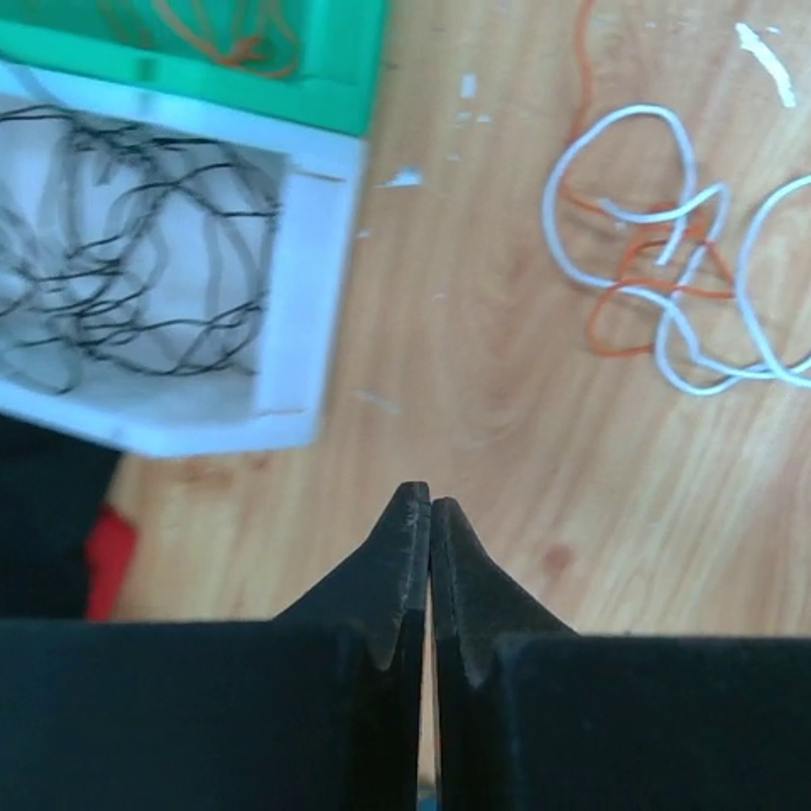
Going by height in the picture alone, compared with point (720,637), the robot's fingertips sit higher.
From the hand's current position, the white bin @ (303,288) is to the left.
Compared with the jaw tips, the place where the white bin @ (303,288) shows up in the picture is higher.
